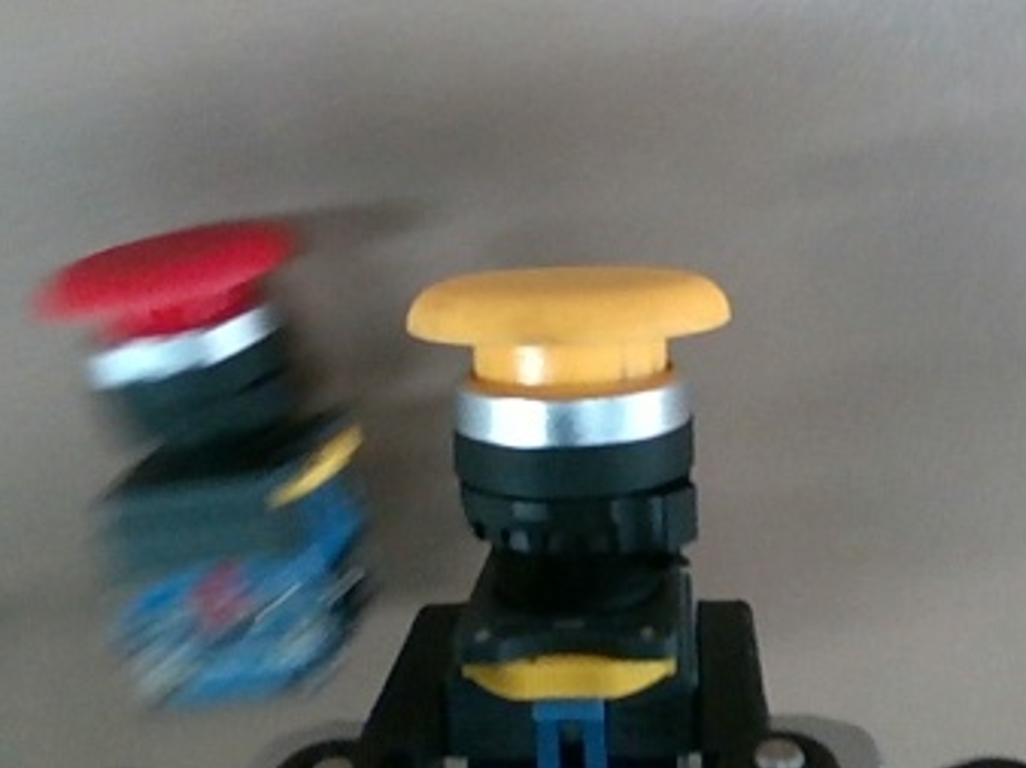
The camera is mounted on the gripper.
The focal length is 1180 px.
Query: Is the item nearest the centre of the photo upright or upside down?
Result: upright
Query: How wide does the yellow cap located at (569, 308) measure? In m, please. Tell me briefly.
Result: I'd put it at 0.016 m.
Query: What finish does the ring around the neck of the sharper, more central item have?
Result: shiny silver
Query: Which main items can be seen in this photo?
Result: a red mushroom-shaped push button, a yellow one, and black gripper parts
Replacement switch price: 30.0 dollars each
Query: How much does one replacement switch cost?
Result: 30.0 dollars
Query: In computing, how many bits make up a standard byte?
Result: eight
